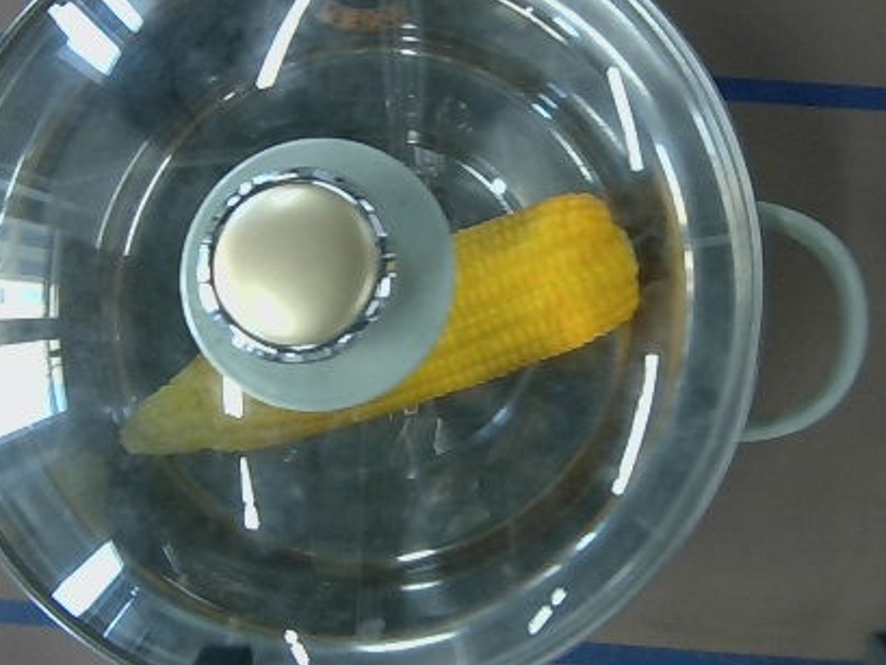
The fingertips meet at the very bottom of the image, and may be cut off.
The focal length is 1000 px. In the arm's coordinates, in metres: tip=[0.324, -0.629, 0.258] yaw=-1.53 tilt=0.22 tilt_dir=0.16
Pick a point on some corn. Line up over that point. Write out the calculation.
Corn: pixel (546, 271)
Where the gripper would land: (534, 546)
Offset right in the image ≈ 0.007 m
Offset up in the image ≈ 0.084 m
Image right, in the arm's axes = (cos(yaw), sin(yaw)) = (cos(-1.53), sin(-1.53)) = (0.041, -0.999)
Image up, in the arm's axes = (-sin(yaw), cos(yaw)) = (0.999, 0.041)
Move = offset right × image right + offset up × image up = 0.007 × (0.041, -0.999) + 0.084 × (0.999, 0.041) = (0.084, -0.004) m
Target = tip + move = (0.324, -0.629) + (0.084, -0.004) = (0.408, -0.633) m
Distance to move = √(0.084² + (-0.004)²) = 0.084 m
Lined up before moving (within 0.02 m)? 0.084 ≥ 0.02, so no
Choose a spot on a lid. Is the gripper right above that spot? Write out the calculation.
Lid: pixel (252, 131)
Where the gripper would land: (534, 546)
Offset right in the image ≈ -0.095 m
Offset up in the image ≈ 0.140 m
Image right, in the arm's axes = (cos(yaw), sin(yaw)) = (cos(-1.53), sin(-1.53)) = (0.041, -0.999)
Image up, in the arm's axes = (-sin(yaw), cos(yaw)) = (0.999, 0.041)
Move = offset right × image right + offset up × image up = -0.095 × (0.041, -0.999) + 0.140 × (0.999, 0.041) = (0.136, 0.101) m
Target = tip + move = (0.324, -0.629) + (0.136, 0.101) = (0.460, -0.528) m
Distance to move = √(0.136² + 0.101²) = 0.169 m
Lined up (within 0.02 m)? 0.169 ≥ 0.02, so no
